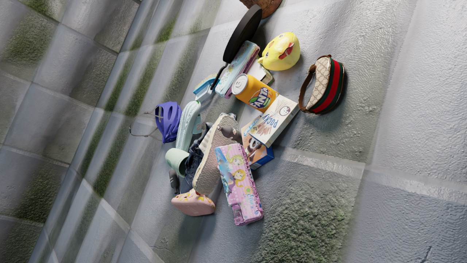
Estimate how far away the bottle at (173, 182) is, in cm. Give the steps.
Opposite edges: (172, 169), (176, 195)
True size ≈ 10.3 cm
Size in the image = √((176 − 172)² + (195 − 169)²) = 26 px
Focal length ≈ 330 px
Depth = focal length × true size ÷ size in the image = 330 × 10.3 ÷ 26 = 130.7 cm
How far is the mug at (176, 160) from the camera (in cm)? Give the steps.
Opposite edges: (184, 150), (178, 175)
True size ≈ 9.7 cm
Size in the image = √((184 − 178)² + (175 − 150)²) = 26 px
Depth = focal length × true size ÷ size in the image = 330 × 9.7 ÷ 26 = 123.1 cm
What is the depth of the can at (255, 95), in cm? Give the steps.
Opposite edges: (234, 80), (271, 104)
True size ≈ 13.2 cm
Size in the image = √((271 − 234)² + (104 − 80)²) = 44 px
Depth = focal length × true size ÷ size in the image = 330 × 13.2 ÷ 44 = 99.0 cm
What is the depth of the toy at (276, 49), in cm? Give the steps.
Opposite edges: (258, 58), (299, 58)
True size ≈ 13.0 cm
Size in the image = 299 − 258 = 41 px
Depth = focal length × true size ÷ size in the image = 330 × 13.0 ÷ 41 = 104.6 cm
